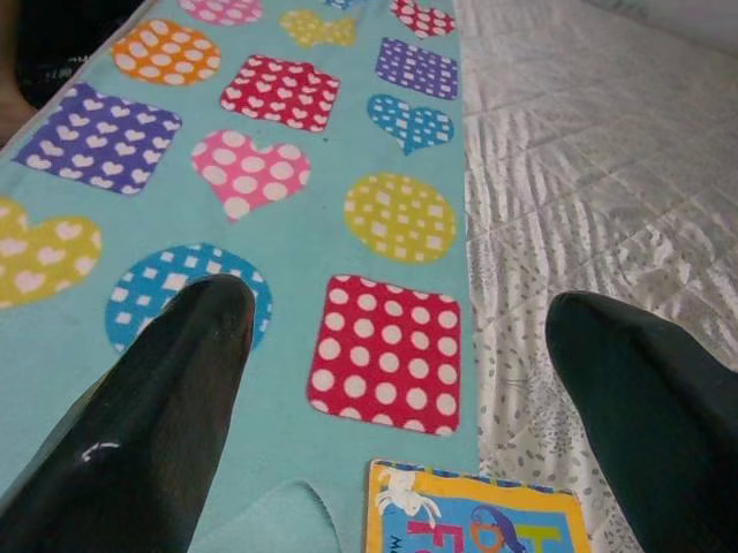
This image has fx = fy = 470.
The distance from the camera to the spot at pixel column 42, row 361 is 33.5 centimetres.
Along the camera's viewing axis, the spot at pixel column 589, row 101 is 83.1 centimetres out.
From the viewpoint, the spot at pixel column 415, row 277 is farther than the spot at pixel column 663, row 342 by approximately 40.7 centimetres.
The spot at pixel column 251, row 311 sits 10.0 centimetres from the camera.
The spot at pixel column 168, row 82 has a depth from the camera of 55.1 centimetres.
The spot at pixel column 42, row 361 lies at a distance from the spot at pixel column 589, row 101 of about 87.9 centimetres.
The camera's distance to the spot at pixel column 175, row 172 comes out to 47.5 centimetres.
